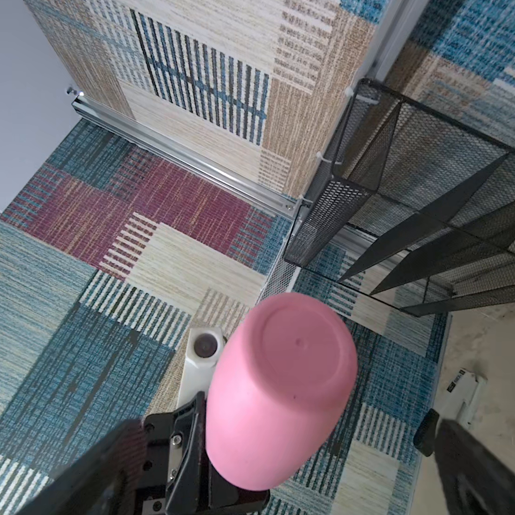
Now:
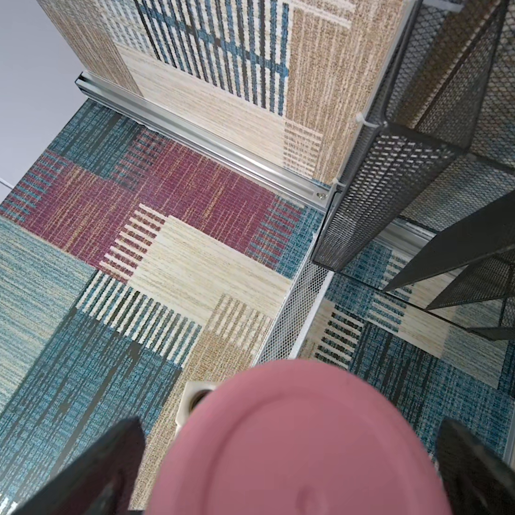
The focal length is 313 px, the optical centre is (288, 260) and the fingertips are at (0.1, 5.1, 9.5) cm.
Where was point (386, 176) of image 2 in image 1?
[335, 201]
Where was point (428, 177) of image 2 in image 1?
[358, 204]
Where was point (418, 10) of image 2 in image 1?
[353, 100]
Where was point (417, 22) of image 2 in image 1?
[353, 106]
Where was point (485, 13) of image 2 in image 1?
[389, 108]
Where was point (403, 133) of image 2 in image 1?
[341, 181]
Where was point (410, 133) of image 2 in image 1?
[344, 181]
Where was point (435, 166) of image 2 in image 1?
[361, 199]
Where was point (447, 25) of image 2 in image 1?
[370, 109]
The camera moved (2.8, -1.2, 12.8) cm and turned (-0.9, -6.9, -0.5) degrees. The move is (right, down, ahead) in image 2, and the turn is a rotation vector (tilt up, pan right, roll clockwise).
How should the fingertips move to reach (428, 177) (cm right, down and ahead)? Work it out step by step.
Match in image 1: (358, 204)
Lens distortion: small
With the camera's turn undone = (358, 204) rotated by (0.9, 6.9, 0.5) degrees = (400, 198)
Disparity in x = 400 - 428 = -28 px
Pixels from centre = 400 - 288 = 112 px
Depth = (focal length * move right - pixels from centre * move ahead) / disparity = (313 * 2.8 - 112 * 12.8) / (-28) = (876.4 - 1433.6) / (-28) = -557.2 / (-28) = 19.9 cm
Right of the camera ≈ 8.9 cm
Down from the camera ≈ -4.9 cm
From the fingertips = (right, down, depth) - fingertips = (8.9, -4.9, 19.9) - (0.1, 5.1, 9.5) = (8.8, -10.0, 10.4) cm
Between the fingers? no
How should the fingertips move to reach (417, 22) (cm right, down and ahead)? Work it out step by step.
Match in image 1: (353, 106)
Lens distortion: small
With the camera's turn undone = (353, 106) rotated by (0.9, 6.9, 0.5) degrees = (396, 95)
Disparity in y = 95 - 22 = 73 px
Pixels from centre = 95 - 260 = -165 px
Depth = (focal length * move down - pixels from centre * move ahead) / disparity = (313 * (-1.2) - (-165) * 12.8) / 73 = (-375.6 - (-2112)) / 73 = 1736.4 / 73 = 23.8 cm
Right of the camera ≈ 9.8 cm
Down from the camera ≈ -16.9 cm
From the fingertips = (right, down, depth) - fingertips = (9.8, -16.9, 23.8) - (0.1, 5.1, 9.5) = (9.7, -22.0, 14.3) cm
Between the fingers? no
